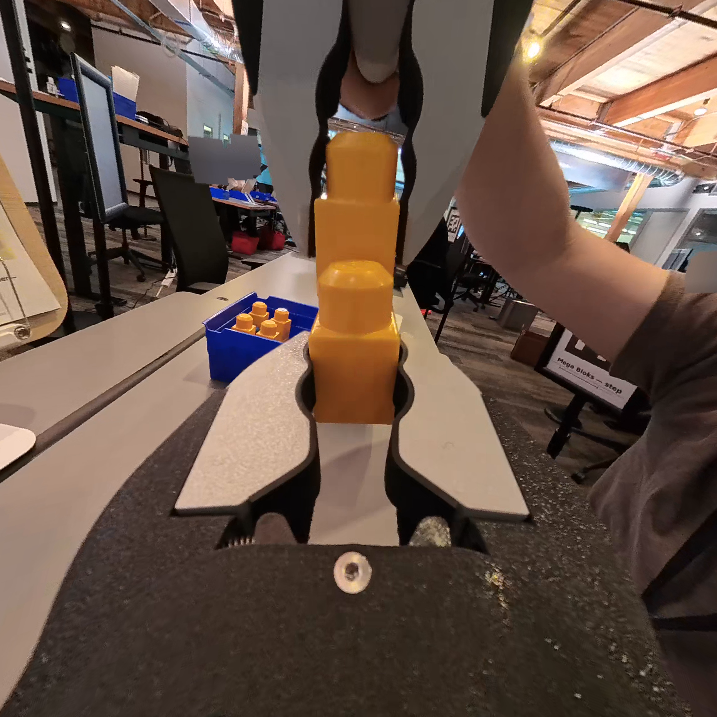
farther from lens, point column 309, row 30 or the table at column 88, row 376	table at column 88, row 376
